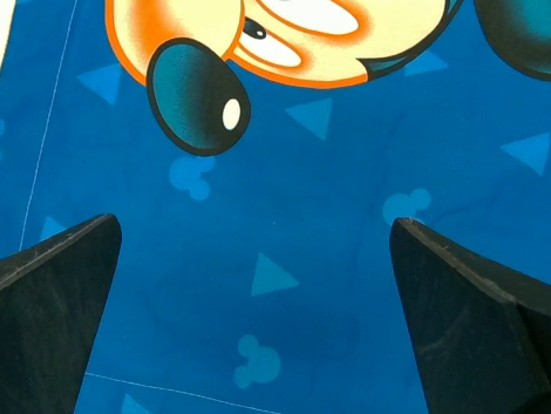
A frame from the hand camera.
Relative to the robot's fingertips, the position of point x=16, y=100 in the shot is higher.
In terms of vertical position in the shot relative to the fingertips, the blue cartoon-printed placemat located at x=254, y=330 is further down.
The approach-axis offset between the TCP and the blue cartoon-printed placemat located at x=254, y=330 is 36 mm.
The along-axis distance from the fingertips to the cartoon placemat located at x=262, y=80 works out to 181 mm.
